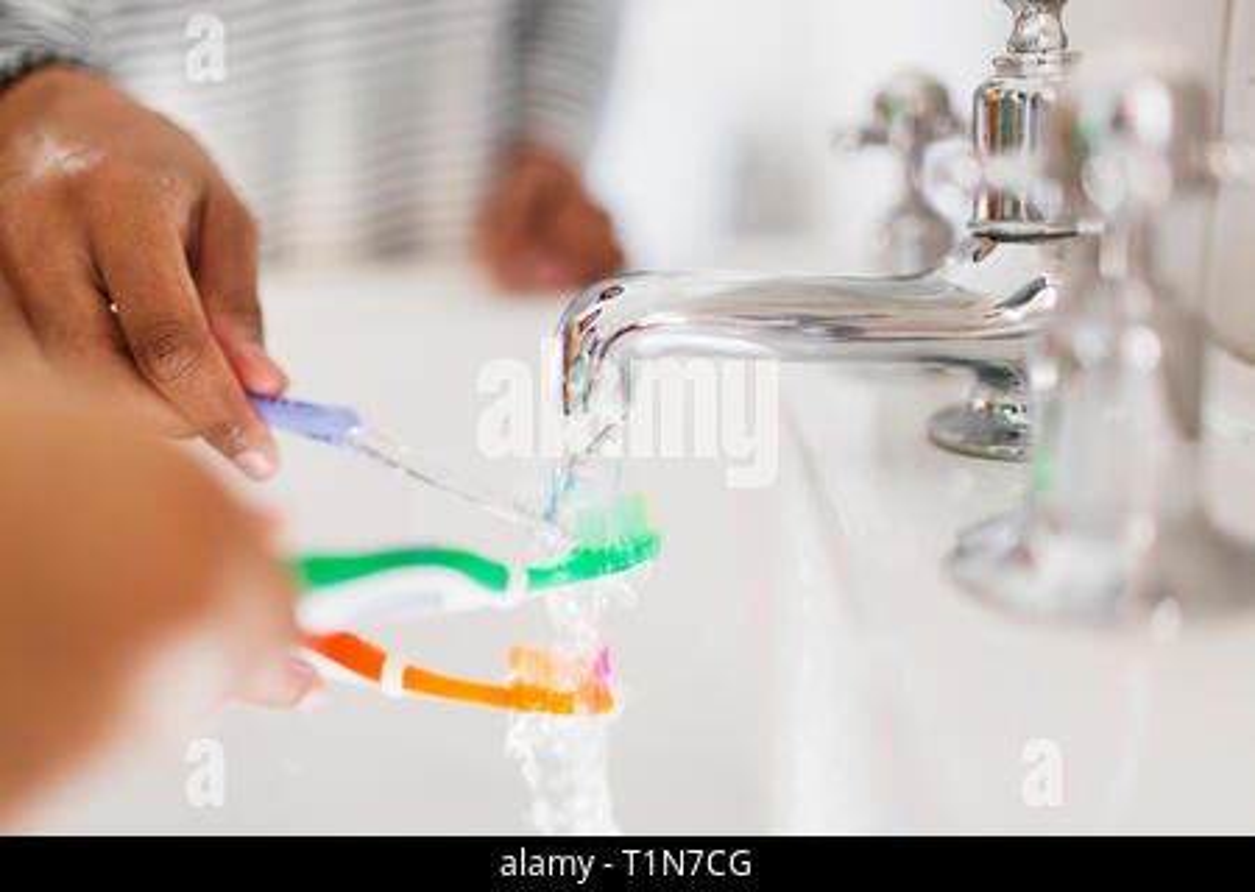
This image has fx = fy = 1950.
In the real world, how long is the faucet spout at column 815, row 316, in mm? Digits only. 148
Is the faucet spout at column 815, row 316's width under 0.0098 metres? no
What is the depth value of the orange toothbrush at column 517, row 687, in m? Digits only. 0.600
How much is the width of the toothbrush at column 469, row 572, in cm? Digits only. 1.6
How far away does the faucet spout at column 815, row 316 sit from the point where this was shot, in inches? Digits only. 22.7
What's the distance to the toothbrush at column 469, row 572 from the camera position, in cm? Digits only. 51.3
